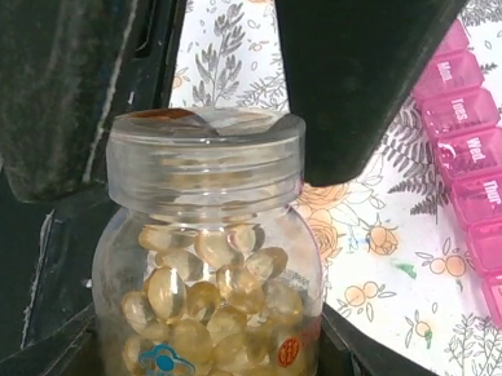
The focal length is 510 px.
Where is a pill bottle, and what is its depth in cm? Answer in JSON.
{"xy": [208, 266], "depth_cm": 9.3}
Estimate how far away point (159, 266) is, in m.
0.094
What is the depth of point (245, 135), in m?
0.088
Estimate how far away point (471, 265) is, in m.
0.295
